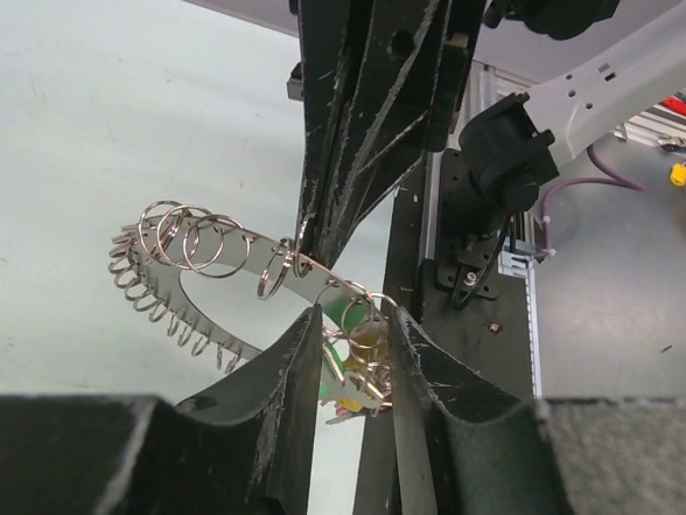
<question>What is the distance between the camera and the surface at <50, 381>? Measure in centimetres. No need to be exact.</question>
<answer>34 cm</answer>
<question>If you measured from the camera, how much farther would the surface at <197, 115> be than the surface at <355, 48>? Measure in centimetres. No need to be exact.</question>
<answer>36 cm</answer>
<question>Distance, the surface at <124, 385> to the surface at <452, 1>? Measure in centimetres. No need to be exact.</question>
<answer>34 cm</answer>
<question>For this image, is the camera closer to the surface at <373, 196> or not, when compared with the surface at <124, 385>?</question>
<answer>Yes</answer>
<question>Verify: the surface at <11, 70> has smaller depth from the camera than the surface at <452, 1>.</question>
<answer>No</answer>
